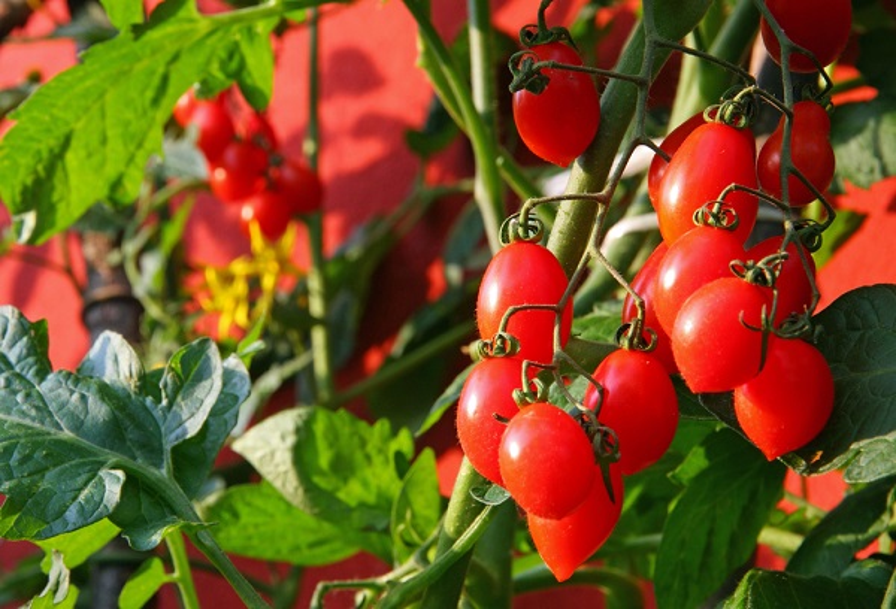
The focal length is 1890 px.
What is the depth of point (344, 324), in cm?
106.3
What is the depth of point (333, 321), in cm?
106.6
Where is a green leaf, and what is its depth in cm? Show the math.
Pixel: (332, 463)
Edge pixels: (241, 436), (400, 485)
Apparent span = sqrt((400 - 241)^2 + (485 - 436)^2) = 166 px
Actual span: about 6.3 cm
Distance = focal length * actual span / apparent span = 1890 * 6.3 / 166 = 71.7 cm
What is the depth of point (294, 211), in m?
1.034
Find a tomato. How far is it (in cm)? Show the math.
Pixel: (650, 309)
Edge pixels: (647, 257), (666, 370)
Apparent span = sqrt((666 - 647)^2 + (370 - 257)^2) = 115 px
Actual span: about 3.2 cm
Distance = focal length * actual span / apparent span = 1890 * 3.2 / 115 = 52.6 cm
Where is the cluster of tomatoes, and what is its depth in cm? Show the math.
Pixel: (250, 164)
Edge pixels: (185, 93), (296, 215)
Apparent span = sqrt((296 - 185)^2 + (215 - 93)^2) = 165 px
Actual span: about 9.0 cm
Distance = focal length * actual span / apparent span = 1890 * 9.0 / 165 = 103.1 cm
